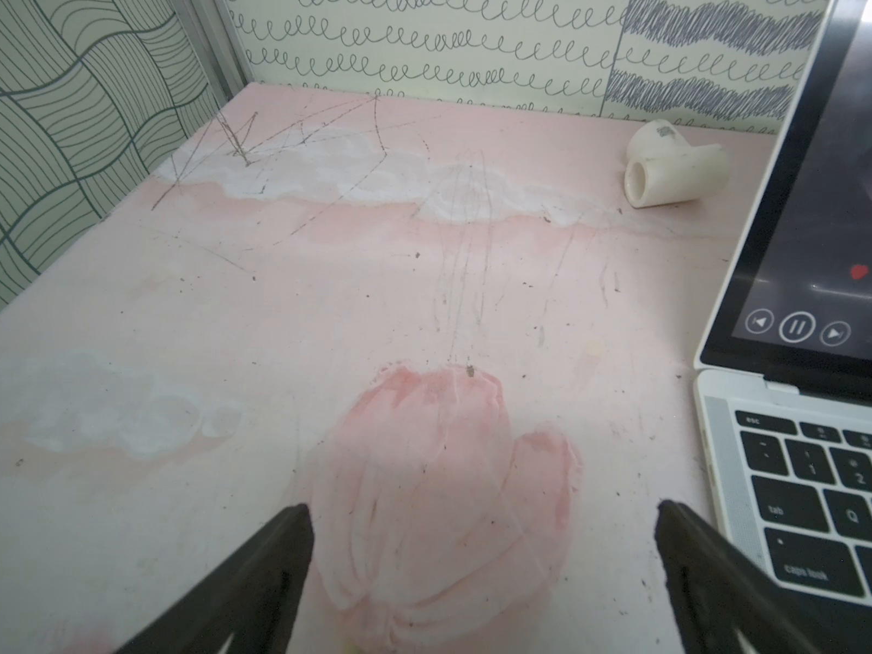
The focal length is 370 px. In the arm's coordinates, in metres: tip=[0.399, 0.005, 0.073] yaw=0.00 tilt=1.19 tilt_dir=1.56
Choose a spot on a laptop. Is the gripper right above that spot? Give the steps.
Laptop: at (855, 382)
Spot straight below the gripper: (481, 569)
Gap right in the image ~ 0.185 m
Gap up in the image ~ 0.071 m
Image right, in the arm's axes = (cos(yaw), sin(yaw)) = (cos(0.00), sin(0.00)) = (1.000, 0.000)
Image up, in the arm's axes = (-sin(yaw), cos(yaw)) = (0.000, 1.000)
Move = gap right * image right + gap up * image up = 0.185 * (1.000, 0.000) + 0.071 * (0.000, 1.000) = (0.185, 0.071) m
New position = tip + move = (0.399, 0.005) + (0.185, 0.071) = (0.584, 0.076) m
Length of the move = sqrt(0.185**2 + 0.071**2) = 0.198 m
Lined up (within 0.02 m)? 0.198 >= 0.02, so no
